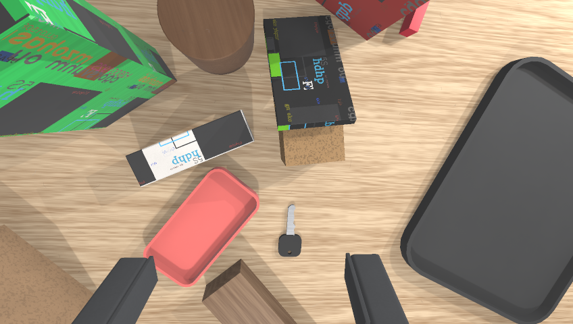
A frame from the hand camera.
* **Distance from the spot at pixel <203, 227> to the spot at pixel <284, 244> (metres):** 0.084
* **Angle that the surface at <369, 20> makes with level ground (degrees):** 90
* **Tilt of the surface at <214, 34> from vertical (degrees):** 90
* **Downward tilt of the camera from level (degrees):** 80
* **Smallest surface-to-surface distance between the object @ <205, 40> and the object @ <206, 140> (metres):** 0.036
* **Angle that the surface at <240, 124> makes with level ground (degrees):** 0
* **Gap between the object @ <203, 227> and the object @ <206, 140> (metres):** 0.012
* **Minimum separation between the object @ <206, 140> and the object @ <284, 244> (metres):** 0.077
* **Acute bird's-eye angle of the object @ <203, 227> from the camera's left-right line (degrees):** 49
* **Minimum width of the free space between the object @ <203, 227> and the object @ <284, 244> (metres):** 0.030
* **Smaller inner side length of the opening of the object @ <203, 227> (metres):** 0.054
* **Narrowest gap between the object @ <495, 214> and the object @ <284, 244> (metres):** 0.108
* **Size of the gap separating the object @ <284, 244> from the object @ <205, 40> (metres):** 0.140
